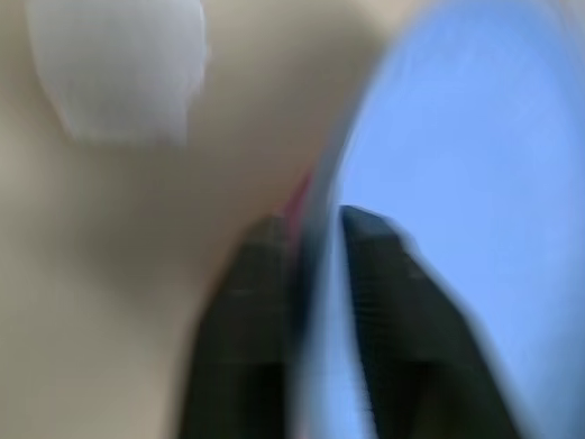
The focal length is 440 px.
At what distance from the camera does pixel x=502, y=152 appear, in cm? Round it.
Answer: about 18 cm
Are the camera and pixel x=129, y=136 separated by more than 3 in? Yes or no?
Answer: yes
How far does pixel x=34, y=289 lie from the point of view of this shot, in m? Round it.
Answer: about 0.13 m
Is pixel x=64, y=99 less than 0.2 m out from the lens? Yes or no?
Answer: yes
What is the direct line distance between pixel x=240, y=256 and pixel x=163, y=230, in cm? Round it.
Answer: about 9 cm
